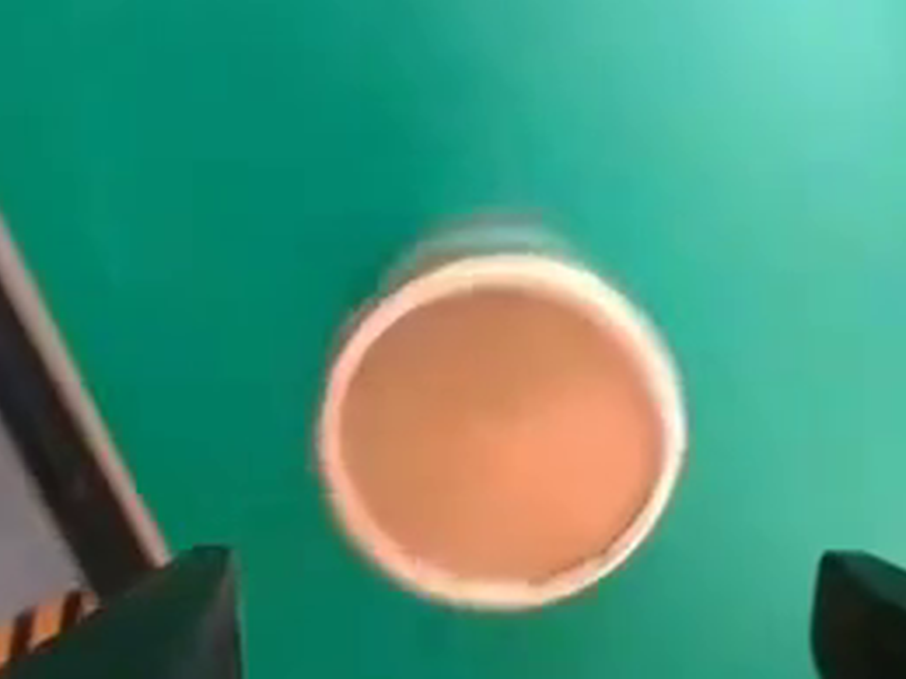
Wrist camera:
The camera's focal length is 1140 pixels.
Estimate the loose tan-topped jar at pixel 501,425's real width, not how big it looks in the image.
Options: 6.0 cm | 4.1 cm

6.0 cm

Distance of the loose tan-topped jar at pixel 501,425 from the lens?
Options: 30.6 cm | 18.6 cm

18.6 cm

